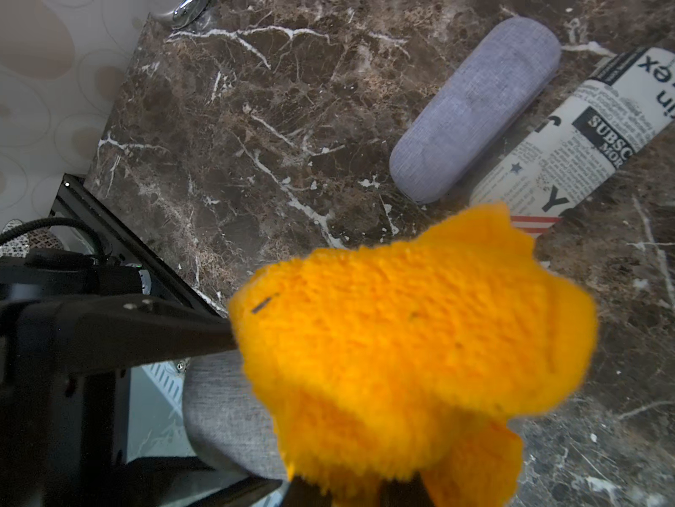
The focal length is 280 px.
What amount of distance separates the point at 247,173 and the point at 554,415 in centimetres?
39.3

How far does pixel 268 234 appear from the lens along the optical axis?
350 millimetres

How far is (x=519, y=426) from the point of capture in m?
0.22

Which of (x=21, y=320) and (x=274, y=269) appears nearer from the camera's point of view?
(x=274, y=269)

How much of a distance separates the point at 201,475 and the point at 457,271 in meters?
0.16

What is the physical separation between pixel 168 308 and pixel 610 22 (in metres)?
0.37

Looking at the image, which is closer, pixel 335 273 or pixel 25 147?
pixel 335 273

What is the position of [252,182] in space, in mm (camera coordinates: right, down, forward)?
(-106, -84, 367)

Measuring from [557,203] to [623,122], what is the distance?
63 millimetres

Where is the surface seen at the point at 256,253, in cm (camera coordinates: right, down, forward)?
(-9.8, 0.0, 35.6)

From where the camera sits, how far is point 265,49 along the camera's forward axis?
1.240 feet

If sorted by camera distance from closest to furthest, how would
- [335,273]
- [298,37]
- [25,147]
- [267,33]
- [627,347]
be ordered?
1. [335,273]
2. [627,347]
3. [298,37]
4. [267,33]
5. [25,147]

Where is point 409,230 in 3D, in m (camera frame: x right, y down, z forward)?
(0.071, -0.021, 0.275)

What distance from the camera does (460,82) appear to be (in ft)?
0.75

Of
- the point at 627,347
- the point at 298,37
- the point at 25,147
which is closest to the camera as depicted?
the point at 627,347

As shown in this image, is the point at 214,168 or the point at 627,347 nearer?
the point at 627,347

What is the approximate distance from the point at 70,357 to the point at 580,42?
0.38 m

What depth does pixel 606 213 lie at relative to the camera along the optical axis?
0.21 metres

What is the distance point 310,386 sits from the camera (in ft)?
0.20

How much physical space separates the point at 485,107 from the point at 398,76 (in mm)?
111

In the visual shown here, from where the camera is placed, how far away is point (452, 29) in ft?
0.90

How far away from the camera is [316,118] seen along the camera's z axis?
1.094 ft

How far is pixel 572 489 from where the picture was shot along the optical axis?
20.5cm
